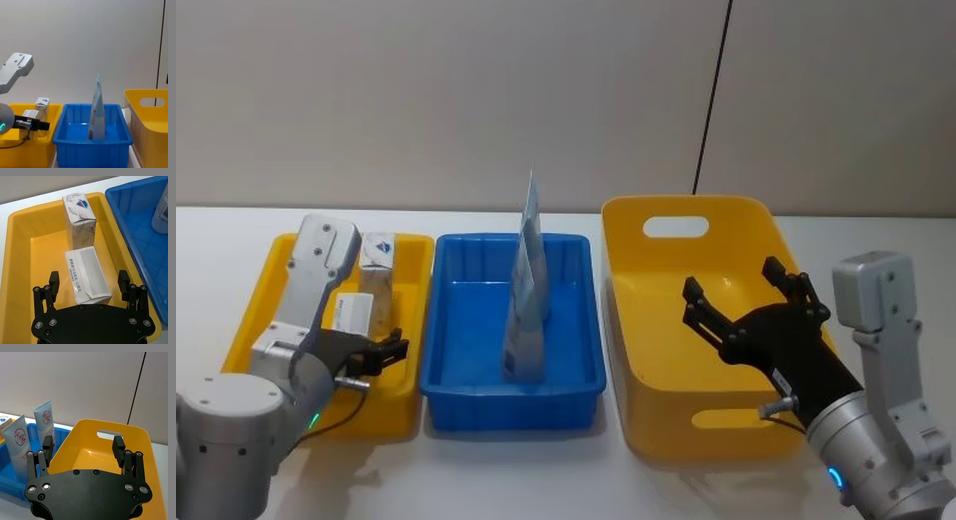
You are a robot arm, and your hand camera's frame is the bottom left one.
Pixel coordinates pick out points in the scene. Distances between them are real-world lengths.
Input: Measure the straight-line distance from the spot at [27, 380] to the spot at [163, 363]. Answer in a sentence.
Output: A string stretched from the spot at [27, 380] to the spot at [163, 363] would measure 49.2 cm.
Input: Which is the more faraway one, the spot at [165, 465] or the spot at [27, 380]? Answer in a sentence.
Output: Of the spot at [165, 465] and the spot at [27, 380], the camera is farther from the spot at [27, 380].
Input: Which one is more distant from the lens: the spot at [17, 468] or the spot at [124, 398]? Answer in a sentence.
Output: Between the spot at [124, 398] and the spot at [17, 468], the one that lies farther from the camera is the spot at [124, 398].
